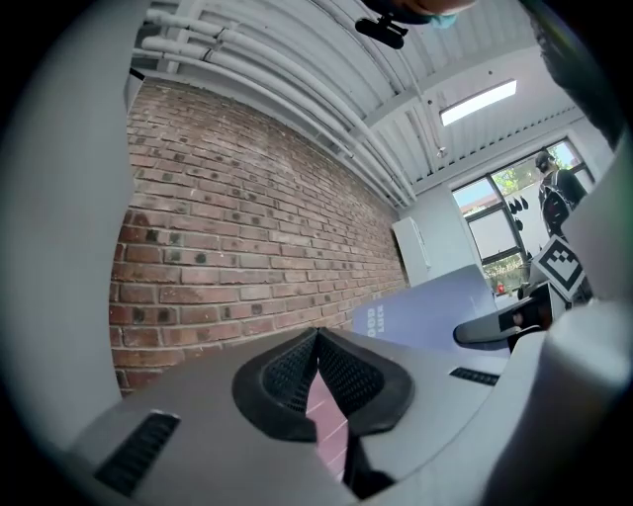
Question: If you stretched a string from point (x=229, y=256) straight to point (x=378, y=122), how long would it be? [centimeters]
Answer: approx 188 centimeters

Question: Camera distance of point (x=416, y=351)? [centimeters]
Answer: About 6 centimeters.

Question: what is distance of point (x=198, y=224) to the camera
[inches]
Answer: About 17 inches.

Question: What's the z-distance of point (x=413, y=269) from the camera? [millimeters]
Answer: That's 1656 millimeters.

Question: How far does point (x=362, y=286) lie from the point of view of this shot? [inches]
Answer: Estimated at 39 inches.

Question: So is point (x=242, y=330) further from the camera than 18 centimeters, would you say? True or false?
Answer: True.

